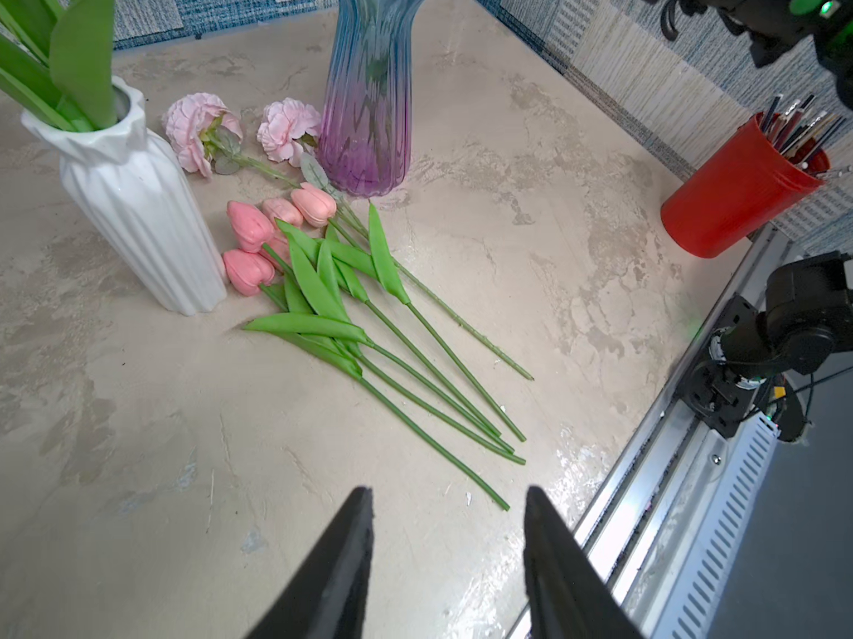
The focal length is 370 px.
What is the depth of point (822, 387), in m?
0.49
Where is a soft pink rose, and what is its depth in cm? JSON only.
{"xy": [292, 117], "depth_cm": 41.5}
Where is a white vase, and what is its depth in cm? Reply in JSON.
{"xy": [121, 175], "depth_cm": 21.0}
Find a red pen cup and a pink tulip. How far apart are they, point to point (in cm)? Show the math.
Red pen cup: pixel (746, 185), depth ≈ 45.8 cm
Pink tulip: pixel (248, 268), depth ≈ 33.2 cm
Gap in the image plane ≈ 55.1 cm
Depth gap = 45.8 − 33.2 = 12.6 cm
Total distance = √(gap in the image plane² + depth gap²) = √(55.1² + 12.6²) = 56.5 cm
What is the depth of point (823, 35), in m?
0.25
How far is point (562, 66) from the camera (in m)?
0.76
